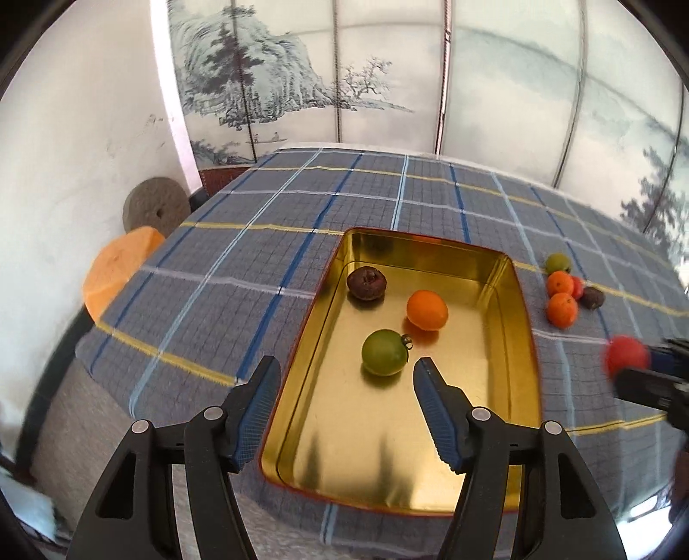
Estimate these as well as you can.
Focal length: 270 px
Q1. Give your best guess for how wide the dark brown fruit at 367,282 is. Reply in plain English.
A1. Edge to edge, the dark brown fruit at 367,282 spans 3.5 centimeters.

Q2. How broad is the orange at 426,309? Reply in plain English.
A2. The real-world width of the orange at 426,309 is close to 3.7 centimeters.

Q3. I need the width of the green tomato at 386,349. Reply in plain English.
A3. A gripper closing on the green tomato at 386,349 needs an opening of about 3.6 centimeters.

Q4. Work out which of the dark brown fruit at 367,282 and the green tomato at 386,349 is closer to the camera. Reply in plain English.
A4. Comparing the dark brown fruit at 367,282 with the green tomato at 386,349, the nearer to the camera is the green tomato.

Q5. the depth at the orange at 426,309? Reply in plain English.
A5. The orange at 426,309 has a depth from the camera of 21.8 centimeters.

